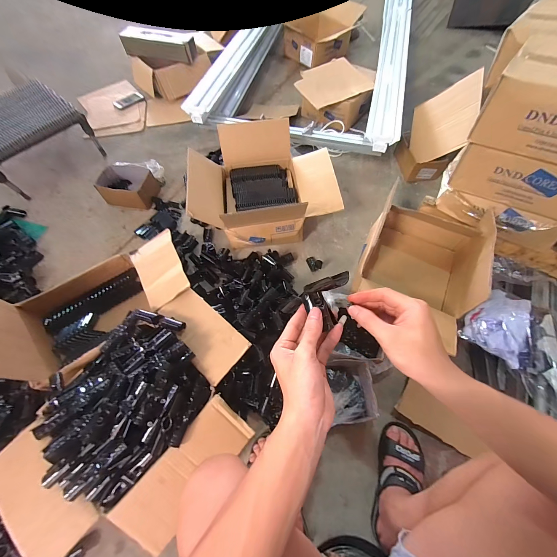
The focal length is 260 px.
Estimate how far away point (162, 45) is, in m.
1.294
